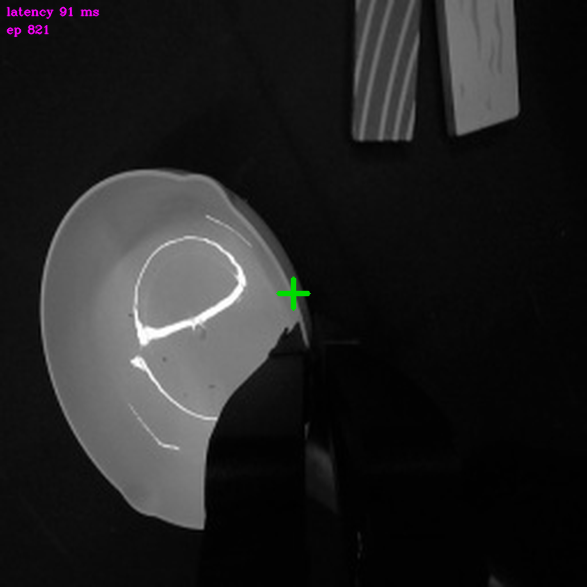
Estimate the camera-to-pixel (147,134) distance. 6.2 inches
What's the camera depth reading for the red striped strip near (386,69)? 5.5 inches
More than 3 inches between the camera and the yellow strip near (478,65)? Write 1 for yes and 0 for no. 1
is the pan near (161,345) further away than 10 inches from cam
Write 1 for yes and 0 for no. 0
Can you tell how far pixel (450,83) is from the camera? 5.6 inches
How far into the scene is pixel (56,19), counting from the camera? 5.9 inches
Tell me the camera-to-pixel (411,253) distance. 6.4 inches
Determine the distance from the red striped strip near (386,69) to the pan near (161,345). 5.0 inches
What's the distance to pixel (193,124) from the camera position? 6.2 inches
